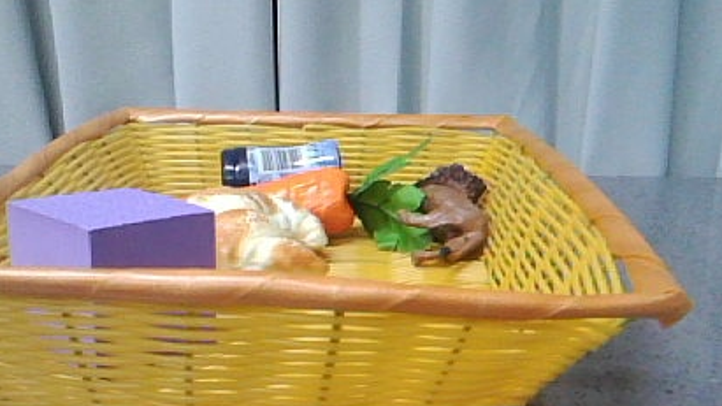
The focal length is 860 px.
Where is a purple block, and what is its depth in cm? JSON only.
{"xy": [113, 227], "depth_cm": 32.2}
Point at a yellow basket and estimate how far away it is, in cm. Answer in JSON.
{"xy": [382, 340], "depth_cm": 27.1}
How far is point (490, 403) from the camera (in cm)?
30.4
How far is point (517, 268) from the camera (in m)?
0.429
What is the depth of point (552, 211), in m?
0.414
